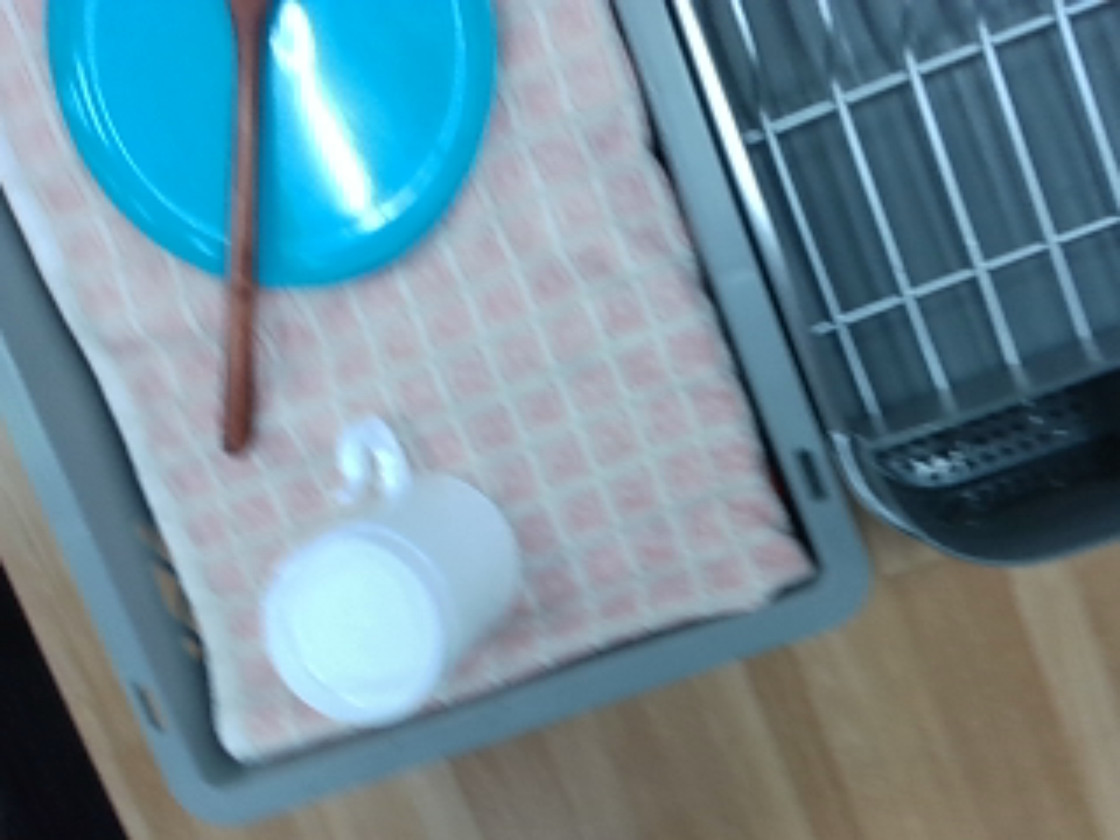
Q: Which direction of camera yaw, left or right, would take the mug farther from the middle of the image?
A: right
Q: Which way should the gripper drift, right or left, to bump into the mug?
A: left
